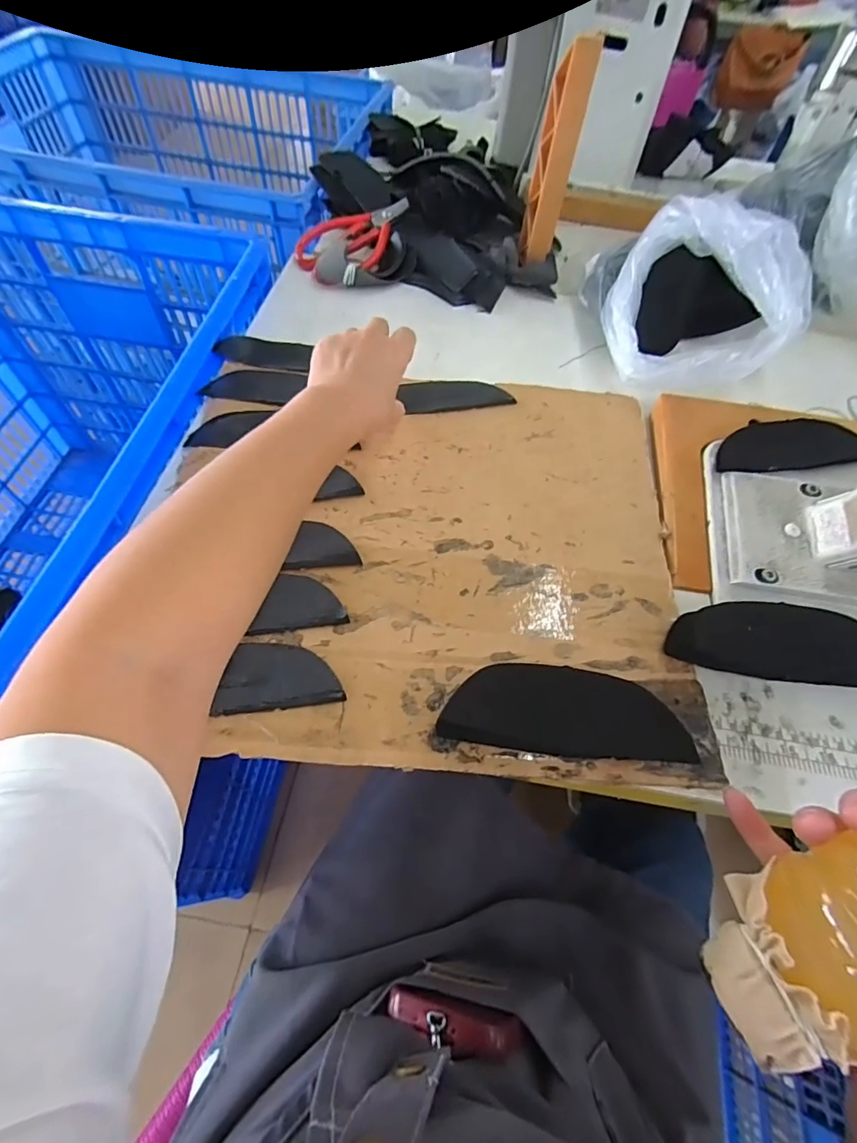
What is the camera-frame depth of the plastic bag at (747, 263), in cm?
46.6
